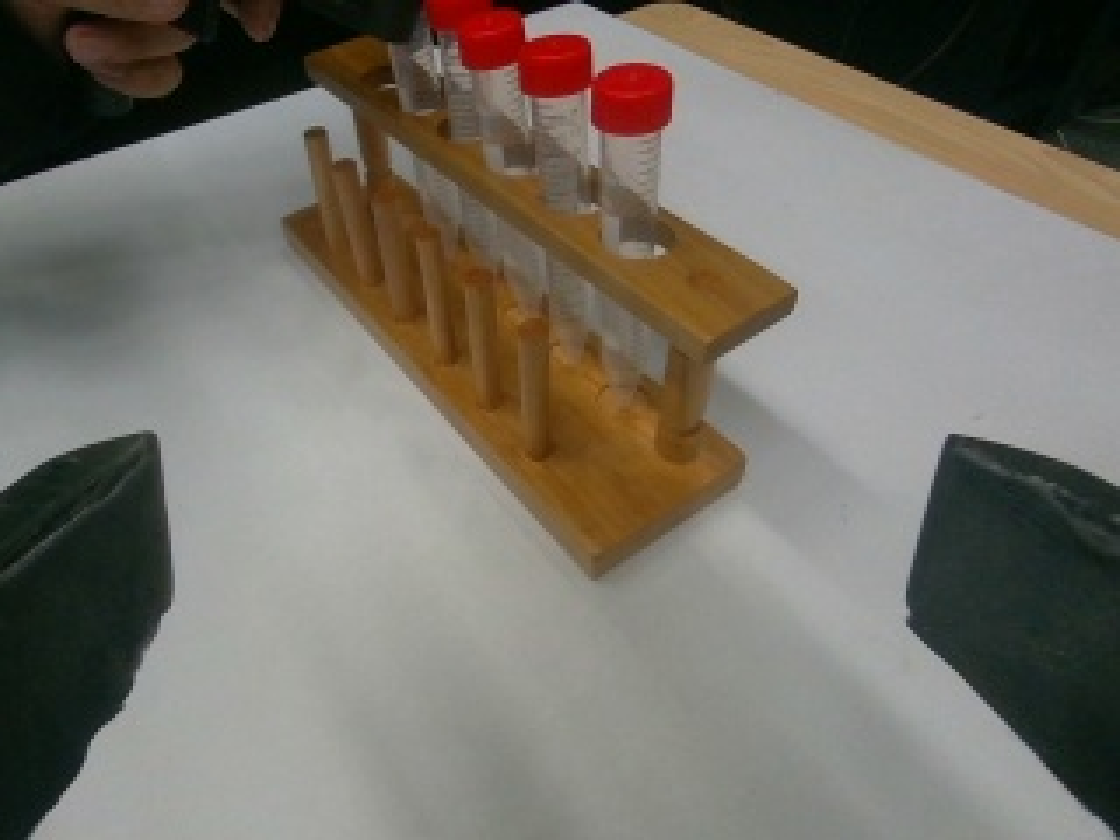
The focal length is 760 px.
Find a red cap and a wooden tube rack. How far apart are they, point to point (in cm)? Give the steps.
Red cap: at (635, 85), depth ≈ 19.3 cm
Wooden tube rack: at (617, 470), depth ≈ 25.7 cm
Difference across the image ≈ 10.3 cm
Depth difference = 25.7 - 19.3 = 6.4 cm
Total distance = √(difference across the image² + depth difference²) = √(10.3² + 6.4²) = 12.1 cm
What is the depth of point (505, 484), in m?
0.28
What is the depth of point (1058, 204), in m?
0.40
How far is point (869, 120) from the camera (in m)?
0.47
